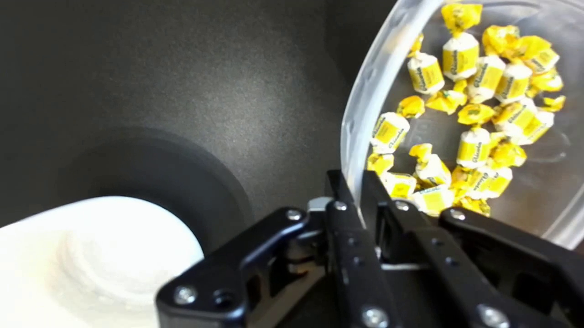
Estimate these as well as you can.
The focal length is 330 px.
viewer distance to the spot at <152, 134> = 0.249 m
viewer distance to the spot at <540, 151> = 0.234 m
viewer distance to the spot at <112, 307> = 0.289 m
viewer distance to the spot at <91, 285> = 0.289 m
viewer distance to the spot at <155, 123> = 0.245 m
viewer distance to the spot at <526, 203> = 0.247 m
the spot at <112, 307> distance from the spot at <526, 203> = 0.345 m
spatial distance the spot at <540, 151> to the spot at <155, 123> = 0.275 m
